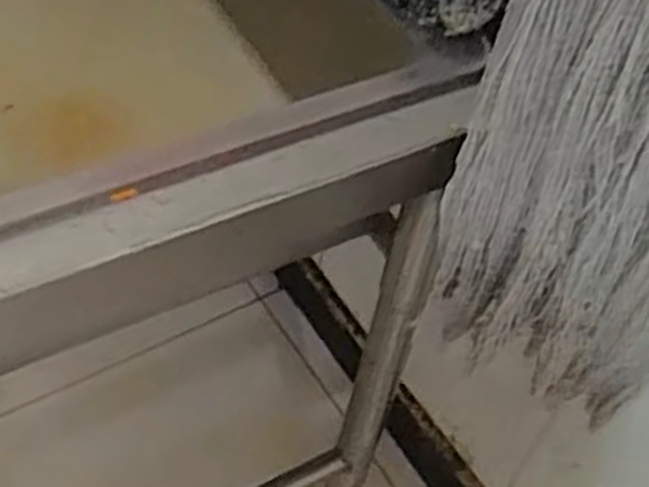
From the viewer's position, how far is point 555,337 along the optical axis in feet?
2.043

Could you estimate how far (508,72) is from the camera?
1.749 ft

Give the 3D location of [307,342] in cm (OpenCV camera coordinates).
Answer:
(-2.5, 13.6, 131.5)

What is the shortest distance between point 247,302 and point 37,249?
85.6cm

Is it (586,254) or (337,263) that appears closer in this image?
(586,254)

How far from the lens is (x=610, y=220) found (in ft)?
1.765

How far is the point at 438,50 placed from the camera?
0.672 metres

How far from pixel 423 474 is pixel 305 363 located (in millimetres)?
222

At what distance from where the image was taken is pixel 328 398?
129.7cm

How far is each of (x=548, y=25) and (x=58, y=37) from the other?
58.6 centimetres

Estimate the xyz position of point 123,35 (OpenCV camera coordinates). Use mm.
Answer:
(-206, -213, 949)

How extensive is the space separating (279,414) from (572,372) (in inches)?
27.11

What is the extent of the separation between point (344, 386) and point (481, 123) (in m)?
0.772

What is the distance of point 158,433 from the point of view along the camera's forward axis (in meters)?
1.380

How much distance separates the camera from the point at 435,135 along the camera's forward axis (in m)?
0.589

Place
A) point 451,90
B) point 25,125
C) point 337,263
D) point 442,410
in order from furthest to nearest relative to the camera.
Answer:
1. point 337,263
2. point 442,410
3. point 25,125
4. point 451,90

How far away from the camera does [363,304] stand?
1.262m

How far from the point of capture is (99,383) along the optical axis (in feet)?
4.320

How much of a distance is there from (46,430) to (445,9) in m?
0.922

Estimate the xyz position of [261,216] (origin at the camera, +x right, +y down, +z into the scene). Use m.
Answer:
(-0.038, -0.016, 0.565)

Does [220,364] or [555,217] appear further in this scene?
[220,364]

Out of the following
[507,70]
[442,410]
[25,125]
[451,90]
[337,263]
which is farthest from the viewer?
[337,263]

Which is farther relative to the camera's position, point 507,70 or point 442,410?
point 442,410
